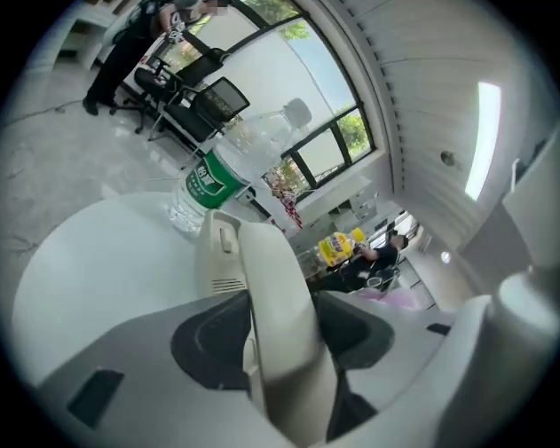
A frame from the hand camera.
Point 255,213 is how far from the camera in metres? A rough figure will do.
2.1
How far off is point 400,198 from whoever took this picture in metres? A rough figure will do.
2.5
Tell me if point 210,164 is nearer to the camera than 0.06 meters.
nope
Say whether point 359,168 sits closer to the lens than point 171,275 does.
nope
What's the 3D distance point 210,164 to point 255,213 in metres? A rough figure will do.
2.0
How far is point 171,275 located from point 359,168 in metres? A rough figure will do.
2.9
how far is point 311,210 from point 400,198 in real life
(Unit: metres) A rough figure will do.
2.4
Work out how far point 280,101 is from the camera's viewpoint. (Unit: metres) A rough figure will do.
1.6
